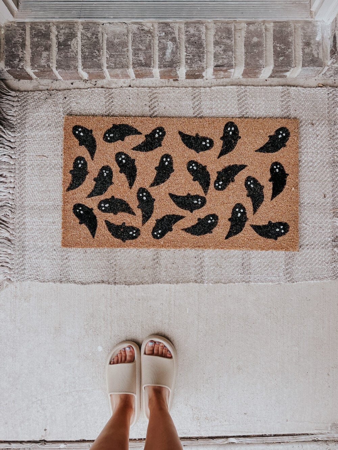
Looking at the picture, what's the actual width of the white slide sandal at (124, 377)? Measure in centimeters.
10.5 cm
Looking at the picture, what's the actual width of the right slide sandal at (158, 371)? Measure in centimeters.
11.1 cm
Held next to each other, which is bigger, the coir doormat at (180, 182) or the white slide sandal at (124, 377)?
The coir doormat
Determine the length of the right slide sandal at (158, 371). Measure in centimeters.
26.1 cm
Guess how far the coir doormat at (180, 182) is from the lens. Measure in centimeters.
105.5 cm
